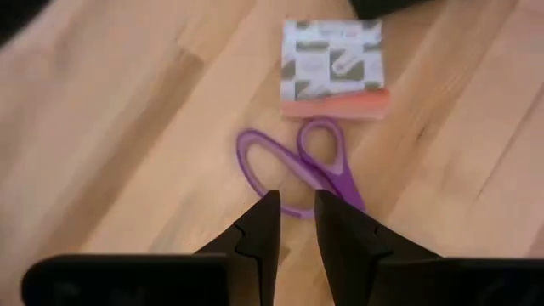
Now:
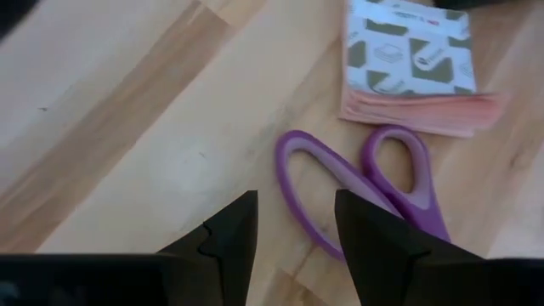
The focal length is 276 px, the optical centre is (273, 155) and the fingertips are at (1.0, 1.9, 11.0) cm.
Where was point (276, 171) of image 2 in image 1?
[237, 158]
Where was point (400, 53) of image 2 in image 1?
[322, 63]
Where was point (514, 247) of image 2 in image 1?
[417, 200]
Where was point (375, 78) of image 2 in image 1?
[300, 87]
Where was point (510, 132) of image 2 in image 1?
[418, 111]
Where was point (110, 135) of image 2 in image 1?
[136, 147]
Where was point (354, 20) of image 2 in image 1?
[287, 45]
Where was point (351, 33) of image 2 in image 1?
[285, 55]
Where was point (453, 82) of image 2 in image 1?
[364, 80]
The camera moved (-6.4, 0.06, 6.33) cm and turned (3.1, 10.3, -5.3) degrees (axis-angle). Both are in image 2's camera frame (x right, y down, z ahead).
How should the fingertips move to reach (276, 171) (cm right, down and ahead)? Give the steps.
In image 1: (237, 158)
Lens distortion: small
Corrected for the turn = (237, 158) rotated by (-3.1, -10.3, 5.3) degrees = (184, 168)
Parallax in x = 184 - 276 = -92 px
Pixels from centre = 184 - 273 = -89 px
Depth = (focal length * move right - pixels from centre * move ahead) / parallax = (276 * (-6.4) - (-89) * 6.33) / (-92) = (-1766.4 - (-563.37)) / (-92) = -1203.03 / (-92) = 13.1 cm
Right of the camera = (x - centre x) * depth / focal length = (276 - 273) * 13.1 / 276 = 0.1 cm
Down from the camera = (y - centre y) * depth / focal length = (171 - 155) * 13.1 / 276 = 0.8 cm
Offset = (right, down, depth) - fingertips = (0.1, 0.8, 13.1) - (1.0, 1.9, 11.0) = (-0.9, -1.1, 2.1) cm
Is that point where the fingertips would close? no
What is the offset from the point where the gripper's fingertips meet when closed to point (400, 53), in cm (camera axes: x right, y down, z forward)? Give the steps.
In image 1: (322, 63)
Lens distortion: small
Corrected for the turn = (322, 63) rotated by (-3.1, -10.3, 5.3) degrees = (279, 83)
Parallax in x = 279 - 400 = -121 px
Pixels from centre = 279 - 273 = 6 px
Depth = (focal length * move right - pixels from centre * move ahead) / parallax = (276 * (-6.4) - 6 * 6.33) / (-121) = (-1766.4 - 37.98) / (-121) = -1804.38 / (-121) = 14.9 cm
Right of the camera = (x - centre x) * depth / focal length = (400 - 273) * 14.9 / 276 = 6.9 cm
Down from the camera = (y - centre y) * depth / focal length = (53 - 155) * 14.9 / 276 = -5.5 cm
Offset = (right, down, depth) - fingertips = (6.9, -5.5, 14.9) - (1.0, 1.9, 11.0) = (5.9, -7.4, 3.9) cm
Is that point where the fingertips would close? no
